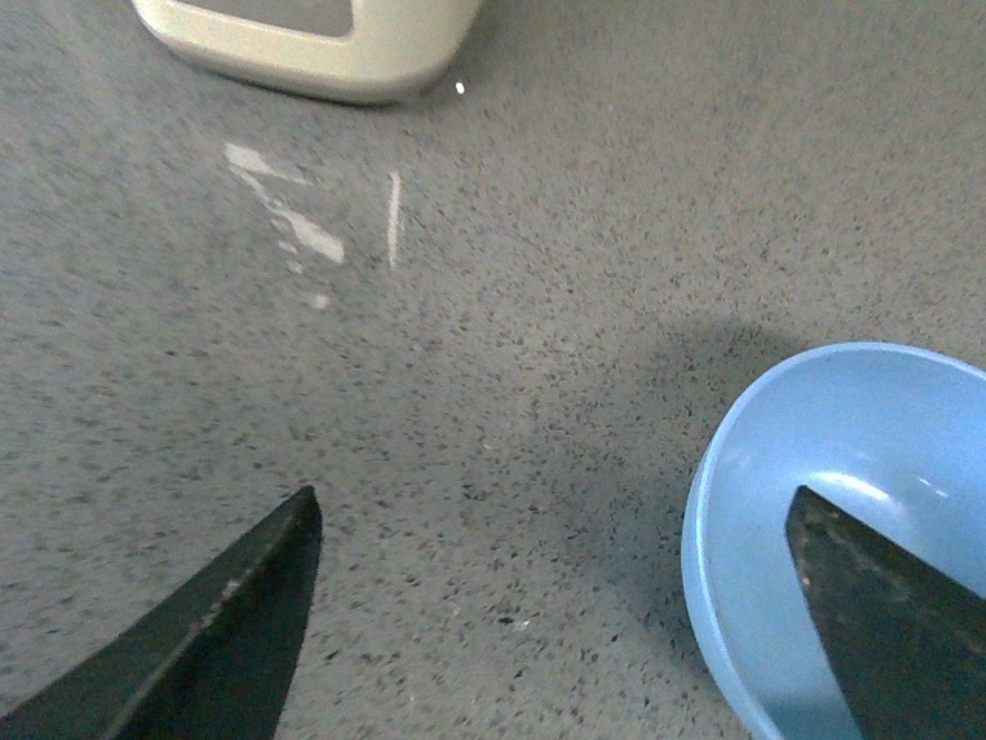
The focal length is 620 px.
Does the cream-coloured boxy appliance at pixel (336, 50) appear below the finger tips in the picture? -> no
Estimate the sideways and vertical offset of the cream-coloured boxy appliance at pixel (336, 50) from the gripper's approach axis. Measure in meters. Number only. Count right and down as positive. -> [-0.073, -0.061]
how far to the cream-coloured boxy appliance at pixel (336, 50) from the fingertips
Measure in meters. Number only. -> 0.229
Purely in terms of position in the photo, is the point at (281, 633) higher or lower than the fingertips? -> lower
